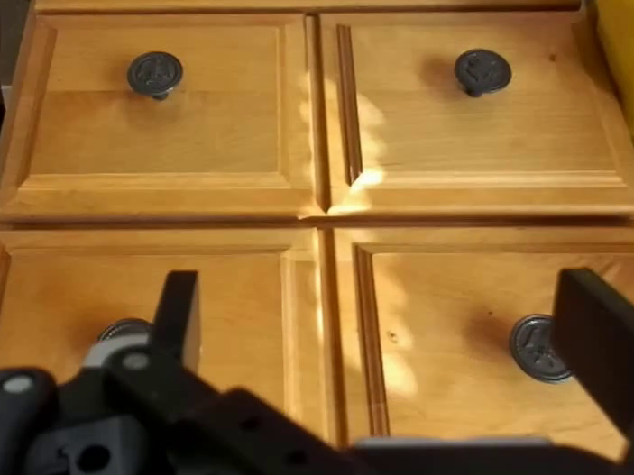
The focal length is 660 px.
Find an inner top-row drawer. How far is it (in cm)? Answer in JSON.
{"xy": [198, 116], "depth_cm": 37.4}
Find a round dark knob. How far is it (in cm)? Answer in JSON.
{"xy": [154, 71], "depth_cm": 36.5}
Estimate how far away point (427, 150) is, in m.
0.361
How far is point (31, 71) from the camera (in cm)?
39.7
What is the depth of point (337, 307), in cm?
32.4
